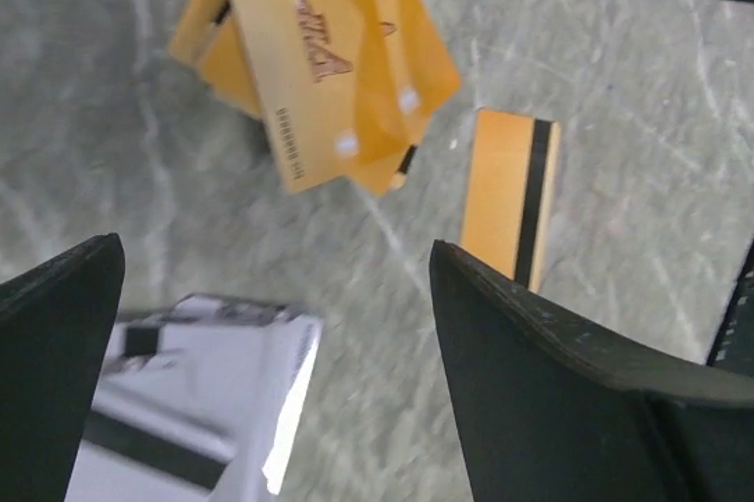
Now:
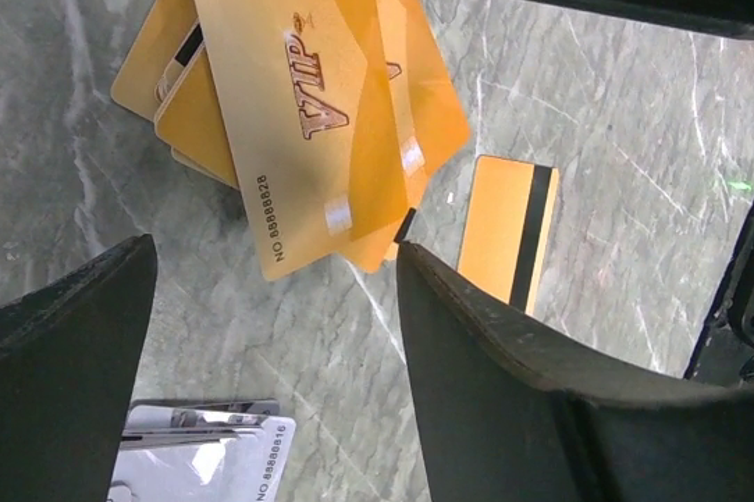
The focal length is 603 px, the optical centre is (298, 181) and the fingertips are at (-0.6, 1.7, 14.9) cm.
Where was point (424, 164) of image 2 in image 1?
[421, 106]
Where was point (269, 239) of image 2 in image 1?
[289, 160]
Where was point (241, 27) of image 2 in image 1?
out of view
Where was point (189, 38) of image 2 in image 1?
[222, 5]
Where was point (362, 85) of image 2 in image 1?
[361, 40]
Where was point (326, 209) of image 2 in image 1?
[335, 138]
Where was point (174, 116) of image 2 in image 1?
[213, 62]
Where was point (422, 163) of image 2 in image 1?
[418, 105]
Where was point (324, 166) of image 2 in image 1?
[333, 104]
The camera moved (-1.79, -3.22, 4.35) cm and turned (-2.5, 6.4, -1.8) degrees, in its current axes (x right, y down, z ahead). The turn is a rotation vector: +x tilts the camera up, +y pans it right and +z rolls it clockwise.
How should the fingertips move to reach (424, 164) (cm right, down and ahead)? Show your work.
Match in image 1: (421, 106)
Lens distortion: small
Corrected for the turn = (421, 106) rotated by (2.5, -6.4, 1.8) degrees = (355, 83)
Shift in y = 83 − 164 = -81 px
Pixels from centre = 83 − 181 = -98 px
Depth = (focal length × move down − pixels from centre × move ahead) ÷ shift = (603 × (-3.22) − (-98) × 4.35) ÷ (-81) = (-1941.66 − (-426.3)) ÷ (-81) = -1515.36 ÷ (-81) = 18.7 cm
Right of the camera = (x − centre x) × depth ÷ focal length = (424 − 298) × 18.7 ÷ 603 = 3.9 cm
Down from the camera = (y − centre y) × depth ÷ focal length = (164 − 181) × 18.7 ÷ 603 = -0.5 cm
From the fingertips = (right, down, depth) − fingertips = (3.9, -0.5, 18.7) − (-0.6, 1.7, 14.9) = (4.5, -2.2, 3.8) cm
Between the fingers? no
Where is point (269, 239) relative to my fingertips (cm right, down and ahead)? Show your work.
Match in image 1: (289, 160)
Lens distortion: small
Corrected for the turn = (289, 160) rotated by (2.5, -6.4, 1.8) degrees = (222, 132)
Shift in y = 132 − 239 = -107 px
Pixels from centre = 132 − 181 = -49 px
Depth = (focal length × move down − pixels from centre × move ahead) ÷ shift = (603 × (-3.22) − (-49) × 4.35) ÷ (-107) = (-1941.66 − (-213.15)) ÷ (-107) = -1728.51 ÷ (-107) = 16.2 cm
Right of the camera = (x − centre x) × depth ÷ focal length = (269 − 298) × 16.2 ÷ 603 = -0.8 cm
Down from the camera = (y − centre y) × depth ÷ focal length = (239 − 181) × 16.2 ÷ 603 = 1.6 cm
From the fingertips = (right, down, depth) − fingertips = (-0.8, 1.6, 16.2) − (-0.6, 1.7, 14.9) = (-0.2, -0.1, 1.3) cm
Between the fingers? maybe
